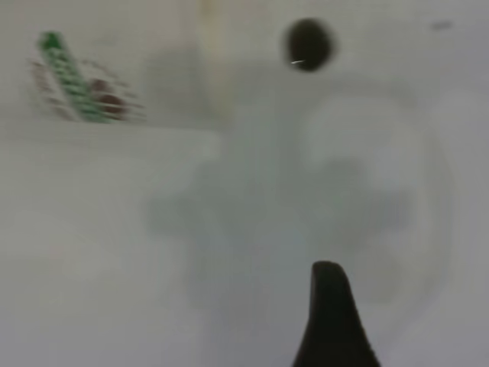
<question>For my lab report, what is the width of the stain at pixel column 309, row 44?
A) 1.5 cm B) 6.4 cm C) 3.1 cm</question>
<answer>C</answer>
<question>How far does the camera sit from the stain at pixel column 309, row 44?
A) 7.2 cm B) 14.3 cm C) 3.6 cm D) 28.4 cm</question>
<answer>D</answer>
